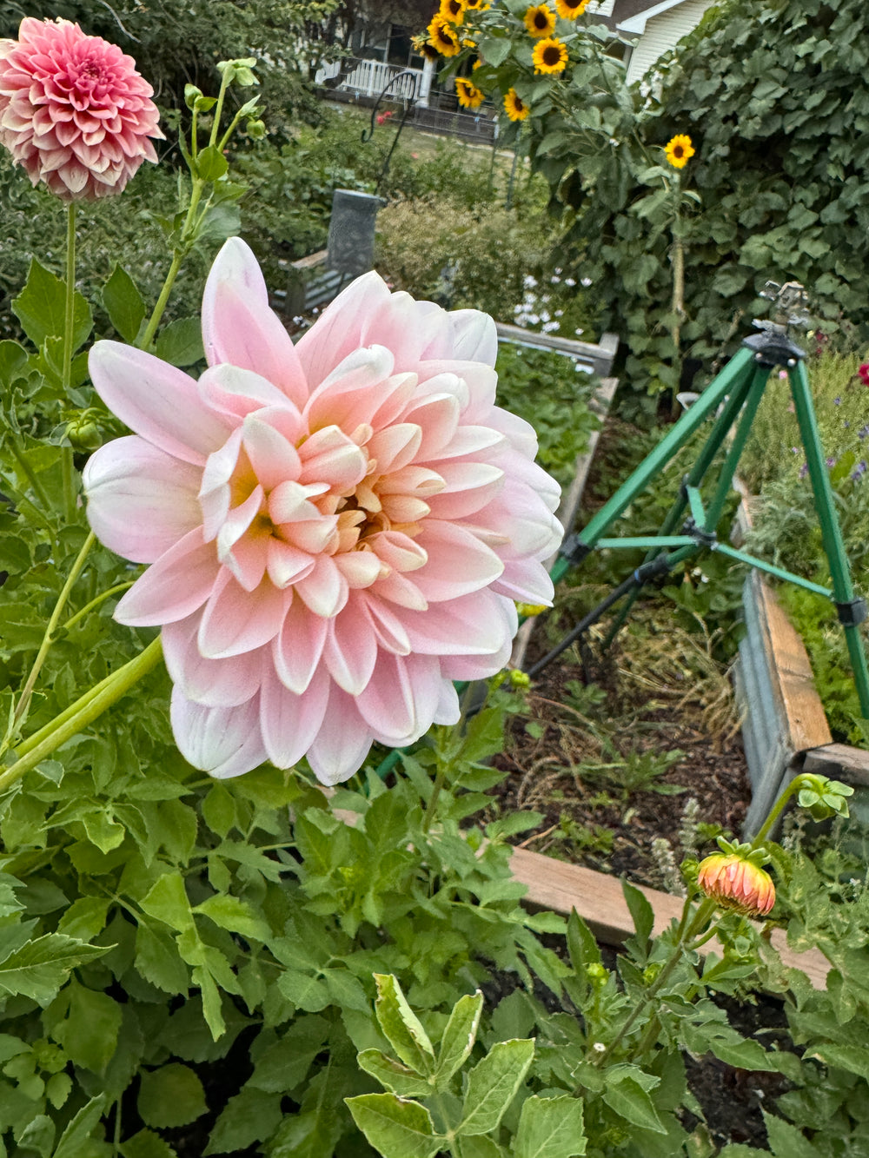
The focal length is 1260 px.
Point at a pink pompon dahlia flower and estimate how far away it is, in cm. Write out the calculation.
Position in the image: (321, 521)
Endpoints: (242, 243), (330, 781)
Apparent size = sqrt((330 - 242)**2 + (781 - 243)**2) = 545 px
Actual size ~ 19.5 cm
Distance from the camera = focal length * actual size / apparent size = 1260 * 19.5 / 545 = 45.1 cm
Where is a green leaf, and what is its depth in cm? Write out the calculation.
Position in the image: (402, 1026)
Endpoints: (375, 973), (427, 1075)
Apparent size = sqrt((427 - 375)**2 + (1075 - 973)**2) = 114 px
Actual size ~ 4.1 cm
Distance from the camera = focal length * actual size / apparent size = 1260 * 4.1 / 114 = 45.3 cm
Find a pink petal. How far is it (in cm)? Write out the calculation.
Position in the image: (248, 322)
Endpoints: (217, 256), (298, 406)
Apparent size = sqrt((298 - 217)**2 + (406 - 256)**2) = 170 px
Actual size ~ 6.0 cm
Distance from the camera = focal length * actual size / apparent size = 1260 * 6.0 / 170 = 44.5 cm
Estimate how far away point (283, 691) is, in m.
0.453
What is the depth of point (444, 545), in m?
0.469
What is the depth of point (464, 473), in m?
0.463
